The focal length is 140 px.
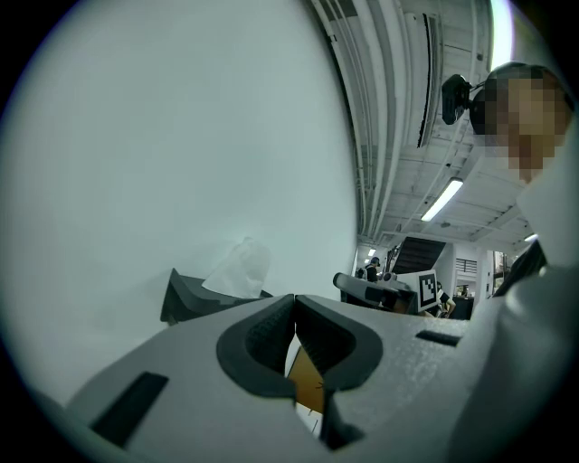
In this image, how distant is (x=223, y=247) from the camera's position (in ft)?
0.805

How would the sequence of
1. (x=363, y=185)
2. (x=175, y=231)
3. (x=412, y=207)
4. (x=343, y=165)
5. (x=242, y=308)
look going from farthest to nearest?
(x=412, y=207) > (x=363, y=185) > (x=343, y=165) > (x=175, y=231) > (x=242, y=308)

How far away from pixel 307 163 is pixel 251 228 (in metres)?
0.341

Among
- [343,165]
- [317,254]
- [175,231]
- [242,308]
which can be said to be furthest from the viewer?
[343,165]

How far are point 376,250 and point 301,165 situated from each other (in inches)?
217.37

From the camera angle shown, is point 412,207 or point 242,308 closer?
point 242,308

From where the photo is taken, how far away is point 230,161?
0.226 m

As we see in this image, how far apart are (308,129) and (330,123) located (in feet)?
1.179

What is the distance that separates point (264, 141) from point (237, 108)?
0.315 ft

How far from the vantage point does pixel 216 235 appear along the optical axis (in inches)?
9.04

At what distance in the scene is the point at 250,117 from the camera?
23.6cm

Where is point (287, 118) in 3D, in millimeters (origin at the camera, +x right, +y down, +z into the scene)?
(-10, -330, 339)

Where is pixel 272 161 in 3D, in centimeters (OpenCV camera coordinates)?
(-4.5, -17.5, 32.4)

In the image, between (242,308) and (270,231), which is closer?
(242,308)

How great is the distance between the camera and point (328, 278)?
3.751 ft

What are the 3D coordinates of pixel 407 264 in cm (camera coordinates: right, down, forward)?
(343.2, 101.5, 322.8)

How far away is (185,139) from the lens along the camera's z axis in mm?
151

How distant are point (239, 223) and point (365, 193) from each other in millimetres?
2327

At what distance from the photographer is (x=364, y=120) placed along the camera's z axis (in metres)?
1.023

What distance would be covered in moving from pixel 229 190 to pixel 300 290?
55.2 centimetres

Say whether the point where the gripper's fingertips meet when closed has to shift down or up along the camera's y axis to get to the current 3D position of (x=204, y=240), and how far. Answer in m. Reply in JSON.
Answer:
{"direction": "up", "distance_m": 0.035}

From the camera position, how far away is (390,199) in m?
2.293

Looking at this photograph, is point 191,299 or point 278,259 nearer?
point 191,299

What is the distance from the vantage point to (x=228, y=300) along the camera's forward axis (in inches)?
6.40

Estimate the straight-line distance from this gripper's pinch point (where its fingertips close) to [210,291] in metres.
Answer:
0.139

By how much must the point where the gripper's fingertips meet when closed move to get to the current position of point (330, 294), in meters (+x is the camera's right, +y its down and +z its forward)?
(0.437, 0.664, 1.295)

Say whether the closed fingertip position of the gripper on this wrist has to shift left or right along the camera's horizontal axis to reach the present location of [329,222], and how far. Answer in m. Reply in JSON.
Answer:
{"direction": "right", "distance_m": 0.243}
